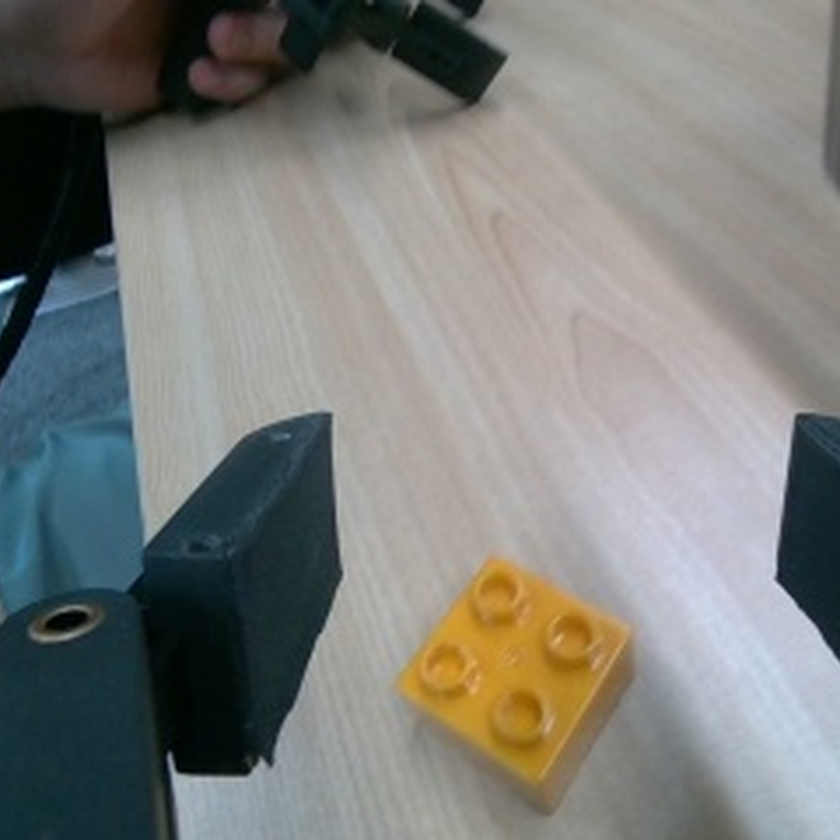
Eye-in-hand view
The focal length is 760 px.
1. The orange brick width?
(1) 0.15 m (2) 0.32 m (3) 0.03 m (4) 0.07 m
(3)
